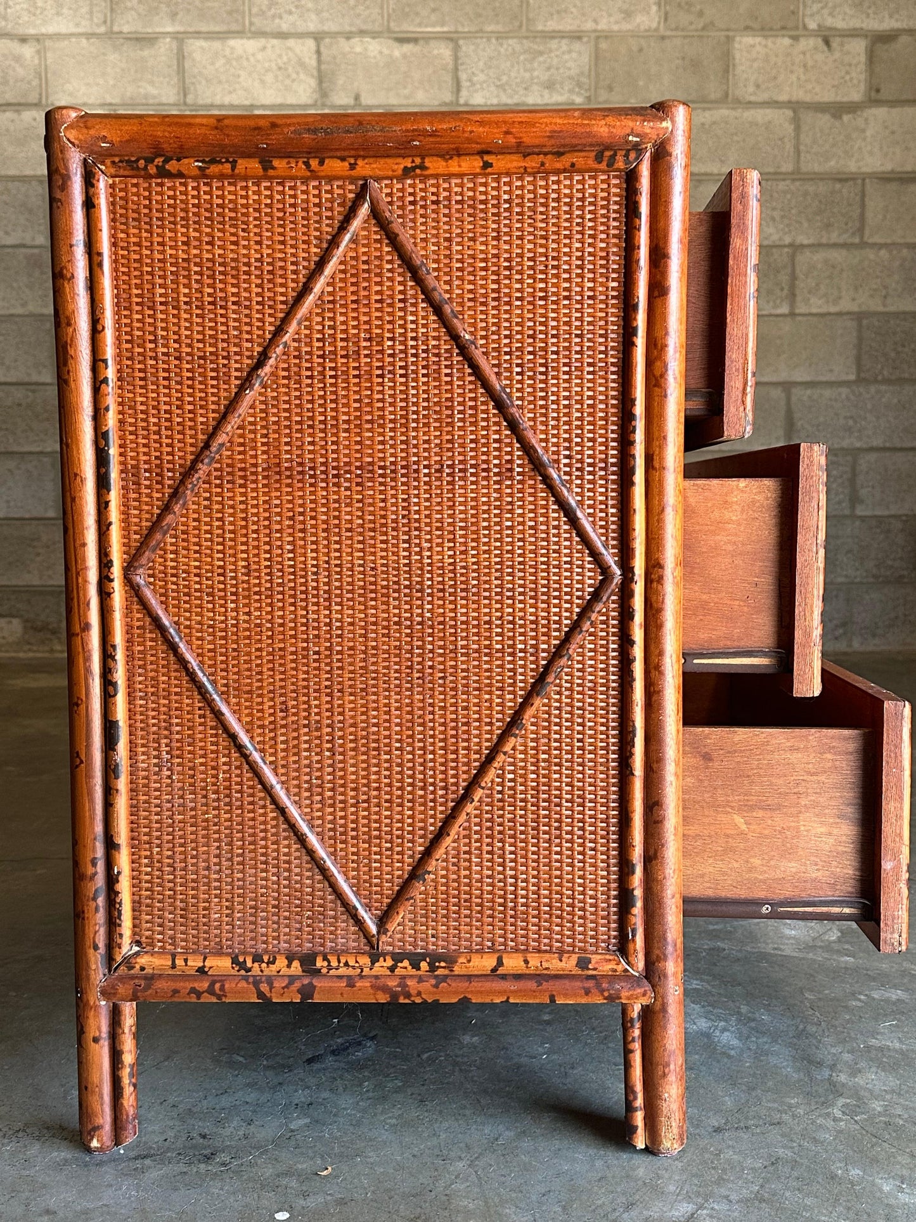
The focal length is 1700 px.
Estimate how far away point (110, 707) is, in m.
1.442
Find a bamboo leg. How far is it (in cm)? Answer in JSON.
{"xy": [665, 638], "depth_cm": 142.5}
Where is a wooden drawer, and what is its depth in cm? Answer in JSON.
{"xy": [723, 314], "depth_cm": 145.5}
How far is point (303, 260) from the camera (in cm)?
140.5
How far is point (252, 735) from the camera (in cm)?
144.5
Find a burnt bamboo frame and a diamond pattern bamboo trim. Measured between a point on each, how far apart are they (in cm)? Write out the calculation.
Burnt bamboo frame: pixel (641, 572), depth ≈ 141.8 cm
Diamond pattern bamboo trim: pixel (212, 456), depth ≈ 141.5 cm
Difference across the image ≈ 37.0 cm
Depth difference = 141.8 − 141.5 = 0.3 cm
Total distance = √(difference across the image² + depth difference²) = √(37.0² + 0.3²) = 37.0 cm
